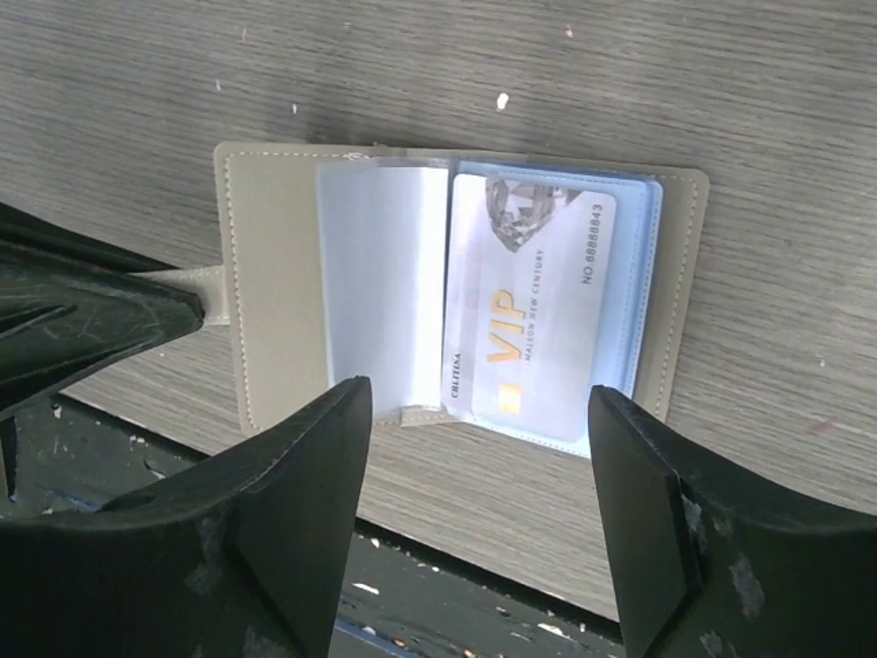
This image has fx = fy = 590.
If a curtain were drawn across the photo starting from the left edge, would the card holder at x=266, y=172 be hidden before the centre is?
yes
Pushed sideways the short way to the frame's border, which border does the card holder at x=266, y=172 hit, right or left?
left
